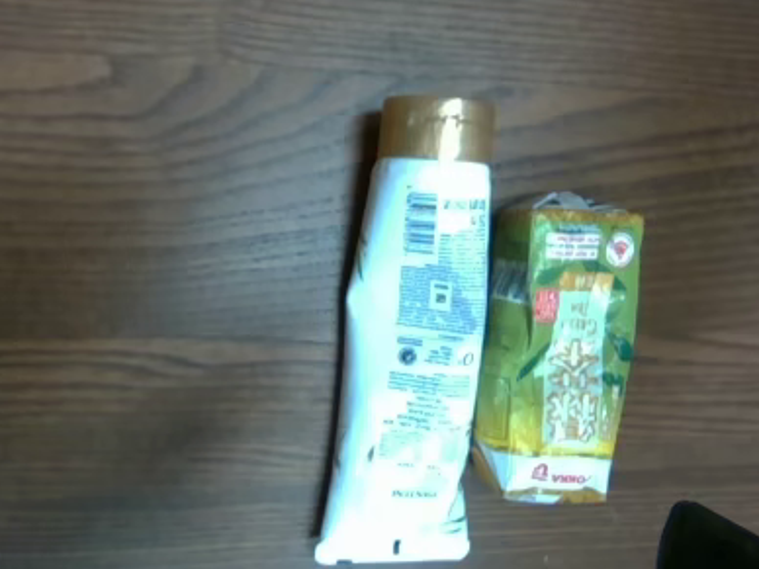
### Suppose the image is rotated so its left edge becomes the top edge. Would the packet seen at [558, 352] be below or above the white barcode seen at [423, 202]?
below

### To shift the view from the packet seen at [558, 352] toward the white barcode, should the camera pan right or left?
left

